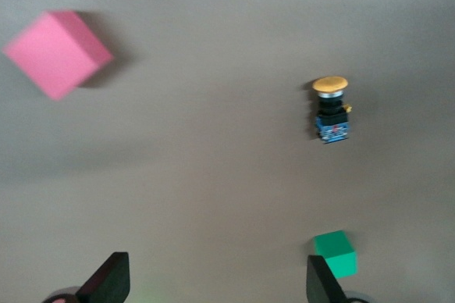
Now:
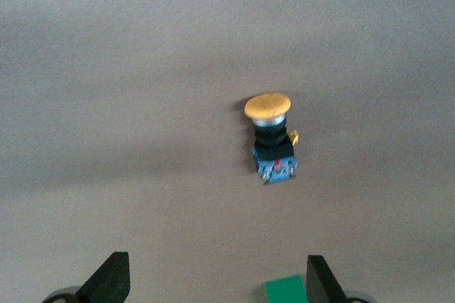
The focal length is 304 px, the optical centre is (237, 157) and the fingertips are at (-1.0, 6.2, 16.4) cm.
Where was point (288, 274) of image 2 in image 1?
[336, 228]
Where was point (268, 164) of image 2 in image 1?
[328, 128]
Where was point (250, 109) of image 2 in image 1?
[317, 85]
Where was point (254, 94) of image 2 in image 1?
[319, 77]
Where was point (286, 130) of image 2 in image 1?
[341, 103]
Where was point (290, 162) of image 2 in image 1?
[345, 126]
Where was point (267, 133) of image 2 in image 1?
[329, 103]
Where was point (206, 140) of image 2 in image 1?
[281, 112]
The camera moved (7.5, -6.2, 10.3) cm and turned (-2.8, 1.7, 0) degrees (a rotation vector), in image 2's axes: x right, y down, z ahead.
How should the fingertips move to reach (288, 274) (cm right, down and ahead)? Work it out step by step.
Same point in image 1: (336, 228)
Lens distortion: small
Corrected for the turn = (336, 228) rotated by (2.8, -1.7, 0) degrees = (325, 212)
Parallax in y = 212 − 274 = -62 px
Pixels from centre = 212 − 157 = 55 px
Depth = (focal length × move down − pixels from centre × move ahead) / parallax = (304 × (-6.2) − 55 × 10.3) / (-62) = (-1884.8 − 566.5) / (-62) = -2451.3 / (-62) = 39.5 cm
Right of the camera ≈ 6.7 cm
Down from the camera ≈ 15.4 cm
From the fingertips = (right, down, depth) − fingertips = (6.7, 15.4, 39.5) − (-1.0, 6.2, 16.4) = (7.7, 9.2, 23.1) cm
Is that point where the fingertips would close? no
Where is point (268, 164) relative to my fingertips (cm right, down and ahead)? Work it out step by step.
Same point in image 1: (328, 128)
Lens distortion: small
Corrected for the turn = (328, 128) rotated by (2.8, -1.7, 0) degrees = (319, 113)
Parallax in x = 319 − 268 = 51 px
Pixels from centre = 319 − 237 = 82 px
Depth = (focal length × move right − pixels from centre × move ahead) / parallax = (304 × 7.5 − 82 × 10.3) / 51 = (2280 − 844.6) / 51 = 1435.4 / 51 = 28.1 cm
Right of the camera = (x − centre x) × depth / focal length = (268 − 237) × 28.1 / 304 = 2.9 cm
Down from the camera = (y − centre y) × depth / focal length = (164 − 157) × 28.1 / 304 = 0.6 cm
From the fingertips = (right, down, depth) − fingertips = (2.9, 0.6, 28.1) − (-1.0, 6.2, 16.4) = (3.9, -5.6, 11.7) cm
Is that point where the fingertips would close? no
